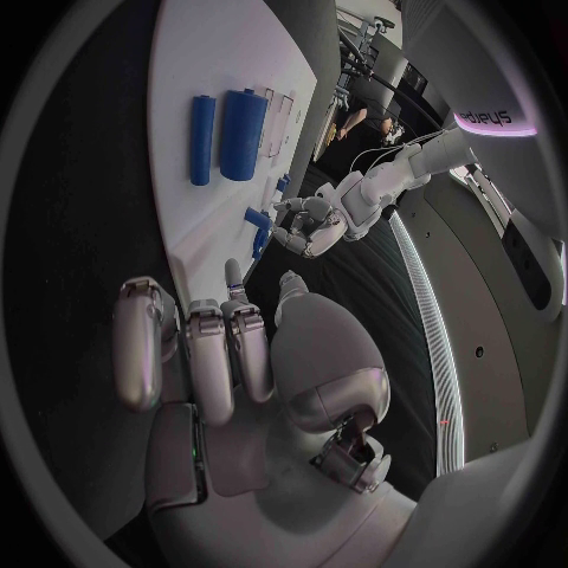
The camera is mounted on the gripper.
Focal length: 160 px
Prompt: What is the distance between the camera and the spot at (420, 228)?
1) 6.3 ft
2) 3.9 ft
Response: 1

Prompt: In terms of depth, which comes first from the camera: the spot at (303, 129) or the spot at (341, 265)?
1) the spot at (341, 265)
2) the spot at (303, 129)
Response: 2

Prompt: Is the spot at (400, 208) nearer the camera than the spot at (324, 277) is?
1) No
2) Yes
Response: 1

Prompt: What is the depth value of the spot at (368, 239)?
1) 13.6 ft
2) 6.1 ft
3) 9.1 ft
4) 4.1 ft
Response: 2

Prompt: Depth of the spot at (399, 378) from the viewer?
1) 4.4 ft
2) 3.1 ft
3) 9.2 ft
4) 6.4 ft
Response: 2

